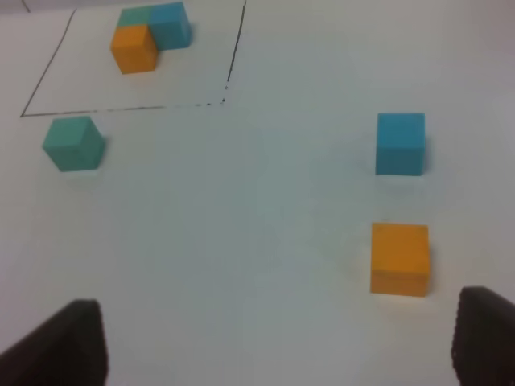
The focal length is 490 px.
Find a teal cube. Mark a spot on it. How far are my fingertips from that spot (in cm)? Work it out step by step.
Where the fingertips would meet: at (269, 315), depth ≈ 12.0 cm
Teal cube: at (73, 144), depth ≈ 47.4 cm
Forward = object depth - fingertip depth = 47.4 - 12.0 = 35.4 cm
Right of the fingertips ≈ -18.0 cm
Down from the fingertips ≈ -7.7 cm
Total distance = √(forward² + right² + down²) = √(35.4² + (-18.0)² + (-7.7)²) = 40.5 cm
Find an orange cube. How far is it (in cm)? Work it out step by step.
Location: (400, 259)
Edges: (400, 295), (402, 224)
Apparent size = √((402 - 400)² + (295 - 224)²) = 71 px
Physical size ≈ 5.4 cm
Distance from the camera = focal length × physical size / apparent size = 490 × 5.4 / 71 = 37.3 cm
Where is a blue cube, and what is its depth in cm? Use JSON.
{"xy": [400, 144], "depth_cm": 41.5}
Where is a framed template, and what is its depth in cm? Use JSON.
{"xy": [163, 103], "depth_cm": 55.2}
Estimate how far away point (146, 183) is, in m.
0.481
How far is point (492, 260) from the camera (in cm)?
38.0
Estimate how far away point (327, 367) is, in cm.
34.7
